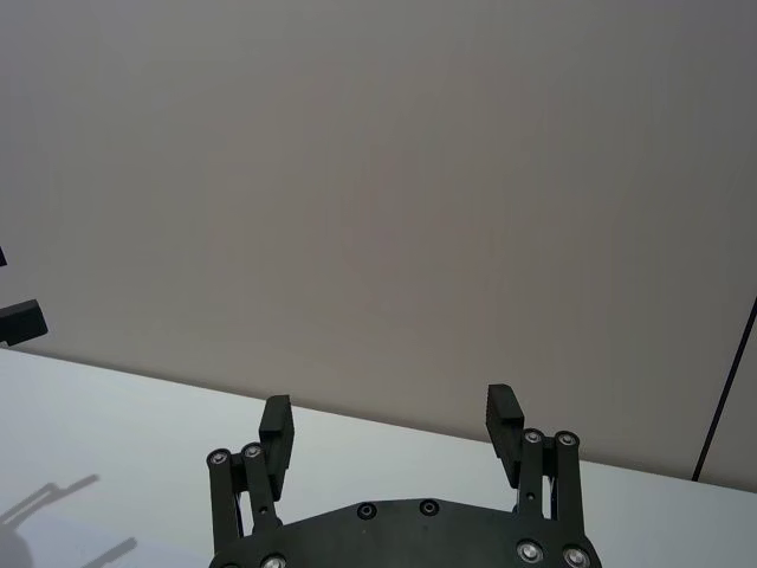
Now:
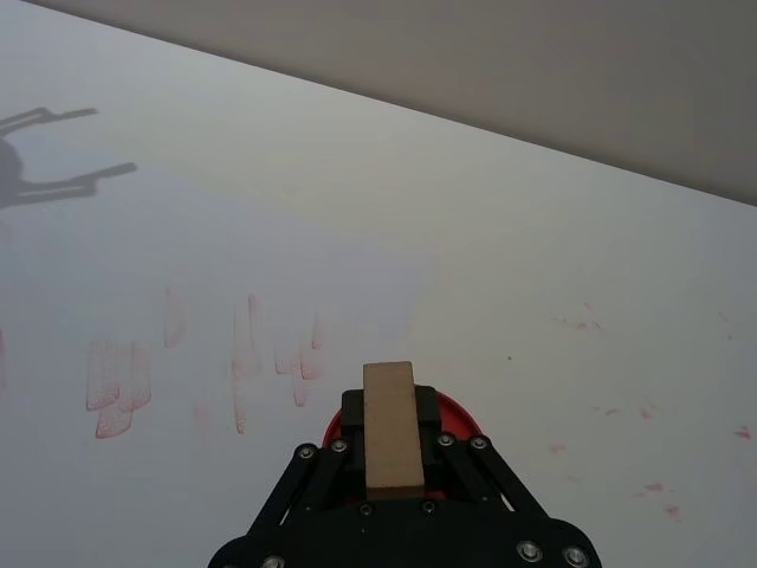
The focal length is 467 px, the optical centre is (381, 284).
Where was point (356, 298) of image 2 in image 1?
out of view
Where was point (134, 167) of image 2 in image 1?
[134, 543]
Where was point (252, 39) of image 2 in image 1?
[230, 375]
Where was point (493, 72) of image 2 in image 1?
[428, 392]
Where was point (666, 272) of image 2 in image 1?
out of view
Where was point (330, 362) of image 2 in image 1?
out of view
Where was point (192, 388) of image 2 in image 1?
out of view
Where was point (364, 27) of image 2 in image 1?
[322, 366]
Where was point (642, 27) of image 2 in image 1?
[529, 361]
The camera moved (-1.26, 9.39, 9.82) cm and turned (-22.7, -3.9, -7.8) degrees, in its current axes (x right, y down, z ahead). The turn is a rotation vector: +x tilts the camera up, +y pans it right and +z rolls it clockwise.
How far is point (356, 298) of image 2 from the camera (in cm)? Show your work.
In image 1: out of view, so can't triangulate
Depth by eye ≈ 23.9 cm
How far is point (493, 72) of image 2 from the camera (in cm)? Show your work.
In image 1: (428, 392)
Lens distortion: small
With the camera's turn undone = (428, 392) rotated by (22.7, 3.9, 7.8) degrees = (457, 213)
Disparity in y = 213 - 72 = 141 px
Pixels from centre = 213 - 284 = -71 px
Depth = (focal length * move down - pixels from centre * move ahead) / disparity = (467 * 9.39 - (-71) * 9.82) / 141 = (4385.13 - (-697.22)) / 141 = 5082.35 / 141 = 36.0 cm
